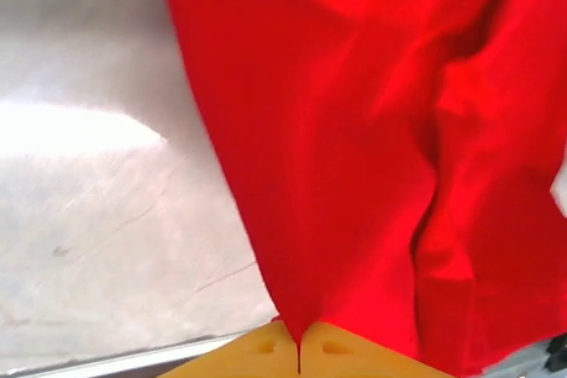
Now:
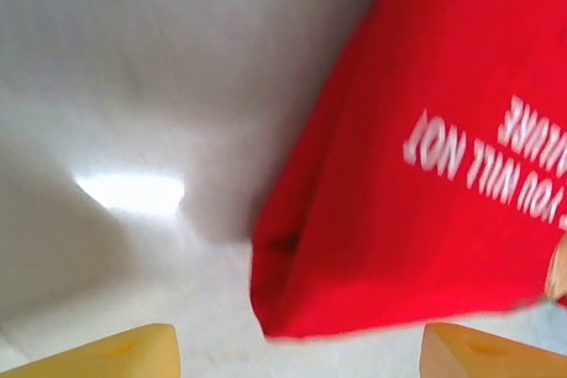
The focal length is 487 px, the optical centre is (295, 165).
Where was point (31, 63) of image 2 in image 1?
out of view
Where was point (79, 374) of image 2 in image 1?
on the gripper
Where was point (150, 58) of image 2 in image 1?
out of view
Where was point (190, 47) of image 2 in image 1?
out of view
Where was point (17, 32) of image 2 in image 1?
out of view
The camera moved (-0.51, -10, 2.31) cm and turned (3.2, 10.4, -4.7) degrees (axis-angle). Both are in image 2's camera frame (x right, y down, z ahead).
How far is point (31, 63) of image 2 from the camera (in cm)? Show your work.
In image 1: out of view, so can't triangulate
Depth ~ 7.2 cm
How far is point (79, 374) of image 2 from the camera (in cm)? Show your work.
In image 1: it moves with the camera, so can't triangulate
Depth ~ 7.1 cm
